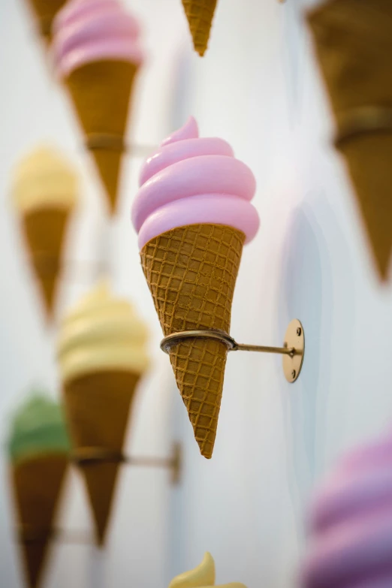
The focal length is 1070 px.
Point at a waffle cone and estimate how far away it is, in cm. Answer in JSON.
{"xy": [197, 306], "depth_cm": 72.3}
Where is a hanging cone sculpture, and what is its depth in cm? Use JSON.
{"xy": [195, 258], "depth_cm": 72.7}
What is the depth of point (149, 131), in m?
1.18
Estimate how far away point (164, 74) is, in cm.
115.7
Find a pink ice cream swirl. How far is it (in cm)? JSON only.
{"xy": [193, 187], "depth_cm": 74.0}
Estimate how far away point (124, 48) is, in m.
1.03
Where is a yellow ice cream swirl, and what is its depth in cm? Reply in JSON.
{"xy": [101, 336], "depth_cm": 101.4}
